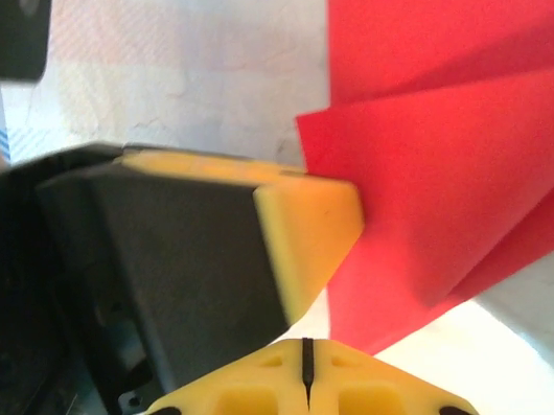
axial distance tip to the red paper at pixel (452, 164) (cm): 2.6
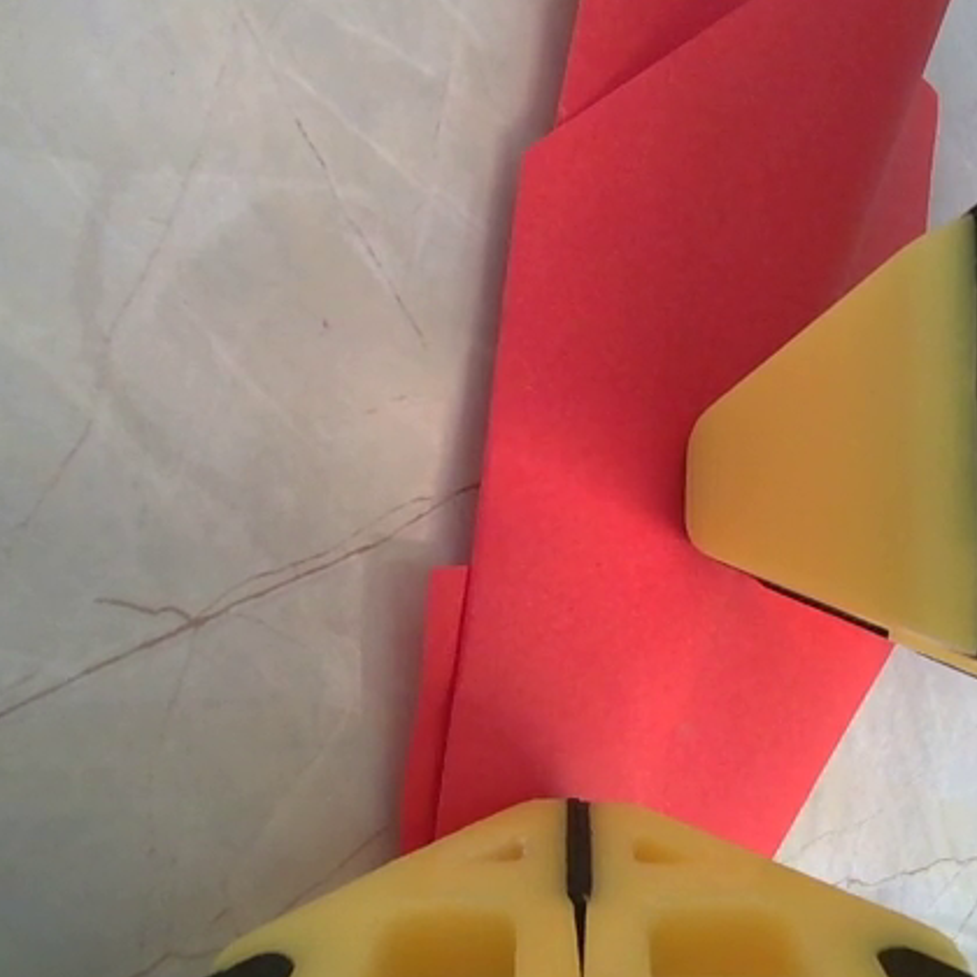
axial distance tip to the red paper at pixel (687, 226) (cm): 4.7
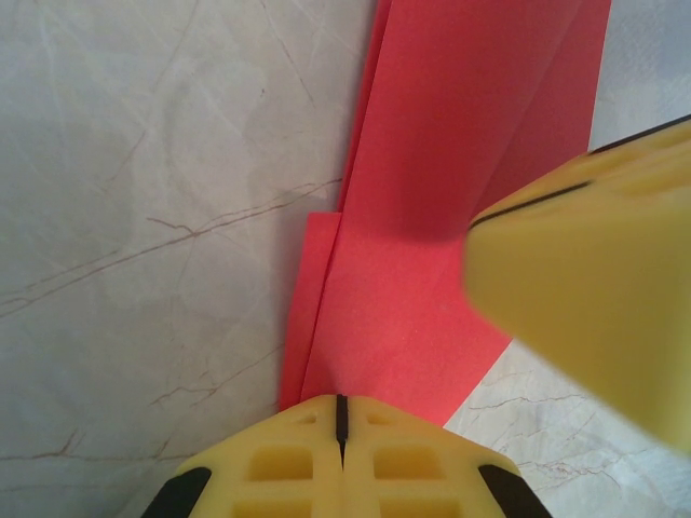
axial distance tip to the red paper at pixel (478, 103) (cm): 4.5
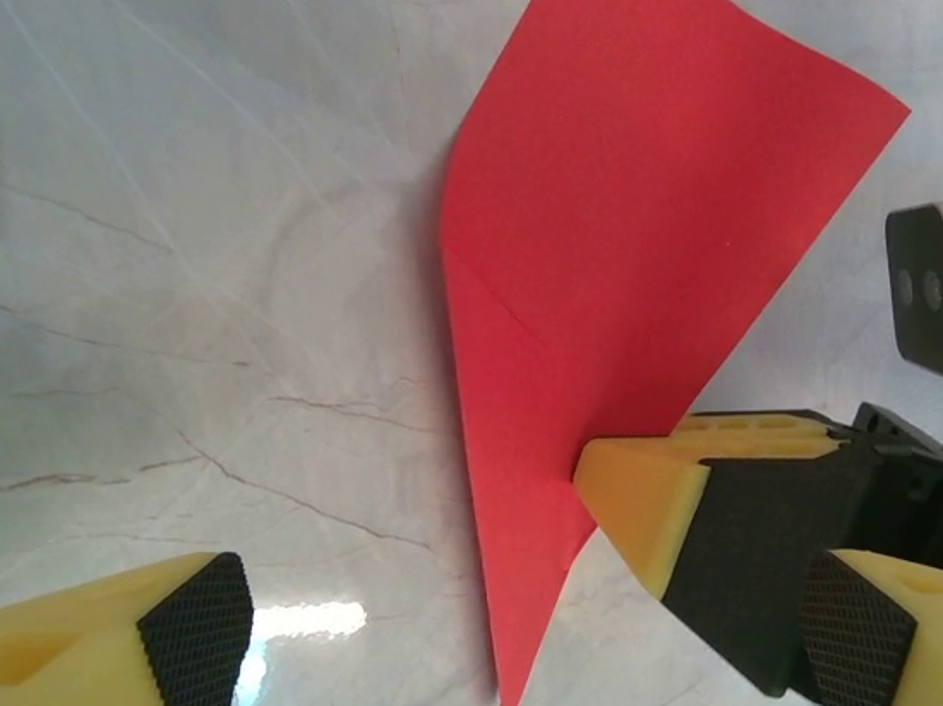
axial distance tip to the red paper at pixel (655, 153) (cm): 11.3
